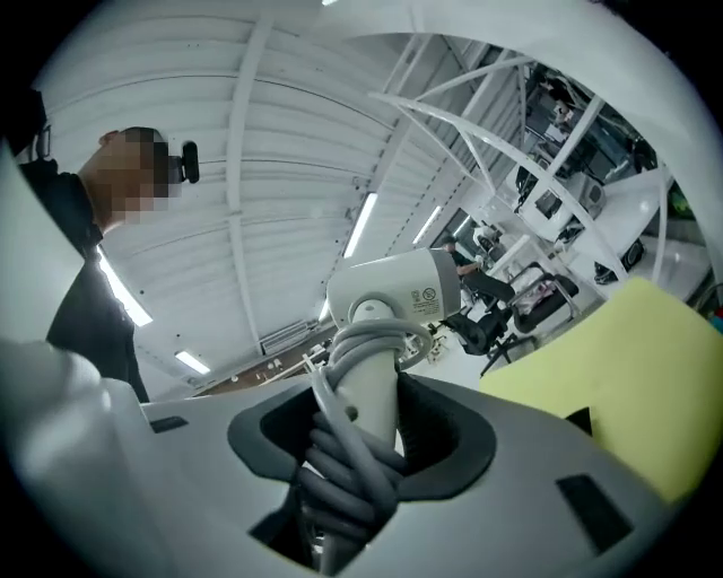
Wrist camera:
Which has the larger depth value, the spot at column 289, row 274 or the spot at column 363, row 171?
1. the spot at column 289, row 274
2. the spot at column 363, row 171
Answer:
1. the spot at column 289, row 274
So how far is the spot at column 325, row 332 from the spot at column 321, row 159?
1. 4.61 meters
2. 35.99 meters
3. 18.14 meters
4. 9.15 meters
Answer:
1. 4.61 meters
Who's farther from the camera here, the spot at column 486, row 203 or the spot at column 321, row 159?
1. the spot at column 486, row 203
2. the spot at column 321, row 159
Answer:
1. the spot at column 486, row 203
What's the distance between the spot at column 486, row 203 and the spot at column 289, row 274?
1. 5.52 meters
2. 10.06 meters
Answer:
1. 5.52 meters
